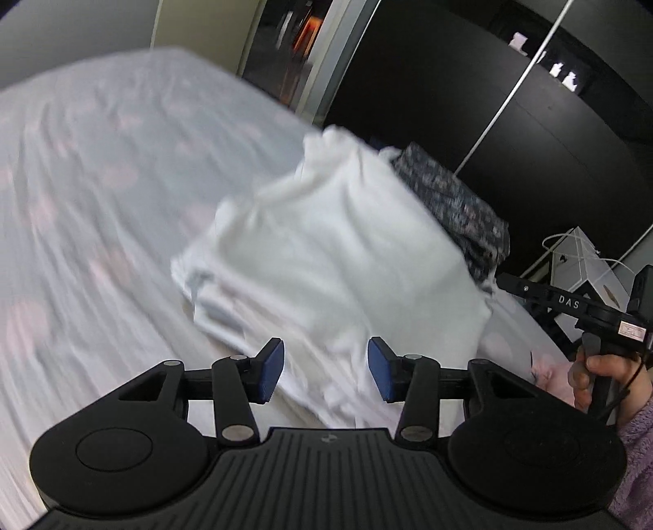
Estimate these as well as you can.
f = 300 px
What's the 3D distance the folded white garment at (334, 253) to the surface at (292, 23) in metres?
4.130 m.
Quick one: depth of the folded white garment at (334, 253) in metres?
0.251 m.
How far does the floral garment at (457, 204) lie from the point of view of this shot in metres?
0.398 m.
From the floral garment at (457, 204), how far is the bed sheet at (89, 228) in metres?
0.505 m.
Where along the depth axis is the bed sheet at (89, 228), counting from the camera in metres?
0.298 m.
